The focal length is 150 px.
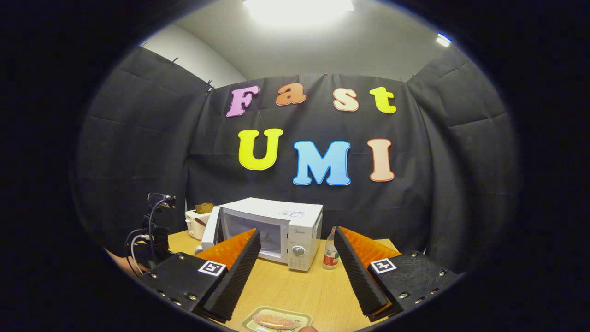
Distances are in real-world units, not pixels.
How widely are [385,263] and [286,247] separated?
1.594 ft

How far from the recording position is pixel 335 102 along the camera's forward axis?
2.899ft

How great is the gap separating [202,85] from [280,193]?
60.52 inches

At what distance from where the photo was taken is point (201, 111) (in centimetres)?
113.9

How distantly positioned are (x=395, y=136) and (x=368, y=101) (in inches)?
12.79

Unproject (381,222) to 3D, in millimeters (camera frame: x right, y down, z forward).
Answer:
(532, 367, 743)

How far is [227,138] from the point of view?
1.018 meters

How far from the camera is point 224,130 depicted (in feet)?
3.388

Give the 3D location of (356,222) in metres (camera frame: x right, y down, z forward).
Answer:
(0.376, 0.365, 0.794)

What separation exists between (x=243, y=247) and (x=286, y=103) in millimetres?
1046

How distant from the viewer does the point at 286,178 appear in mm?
918

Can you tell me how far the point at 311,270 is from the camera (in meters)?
0.432

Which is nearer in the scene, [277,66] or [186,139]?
[186,139]

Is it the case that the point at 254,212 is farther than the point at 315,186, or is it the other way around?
the point at 315,186

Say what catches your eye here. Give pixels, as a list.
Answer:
- food [276, 321]
- tray [250, 323]

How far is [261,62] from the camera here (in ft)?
5.905

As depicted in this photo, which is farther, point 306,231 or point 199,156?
point 199,156

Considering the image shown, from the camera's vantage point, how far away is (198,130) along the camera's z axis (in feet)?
3.641
